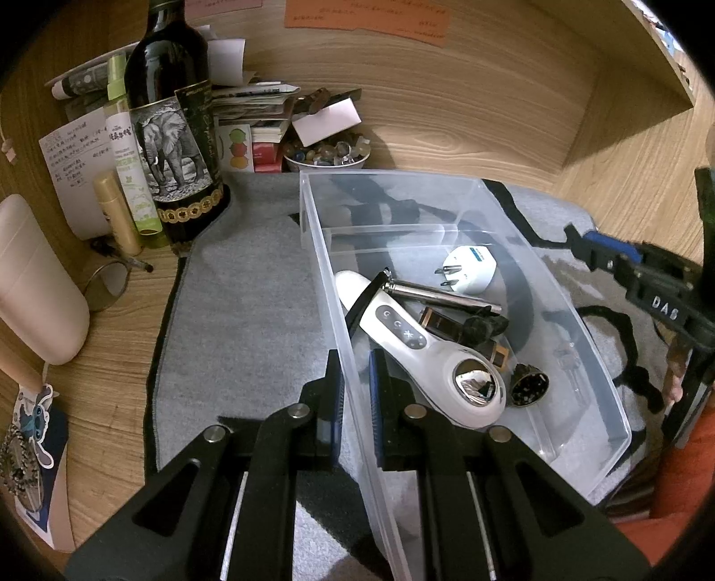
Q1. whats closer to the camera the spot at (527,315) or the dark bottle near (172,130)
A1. The dark bottle near (172,130)

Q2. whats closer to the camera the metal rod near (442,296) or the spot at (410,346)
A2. The spot at (410,346)

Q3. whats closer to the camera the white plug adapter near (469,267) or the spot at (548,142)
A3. The white plug adapter near (469,267)

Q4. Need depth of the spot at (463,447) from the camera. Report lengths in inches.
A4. ~2.6in

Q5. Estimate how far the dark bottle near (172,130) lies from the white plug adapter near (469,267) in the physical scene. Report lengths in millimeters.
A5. ~251mm

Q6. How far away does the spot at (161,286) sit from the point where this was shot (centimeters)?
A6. ~21.1cm

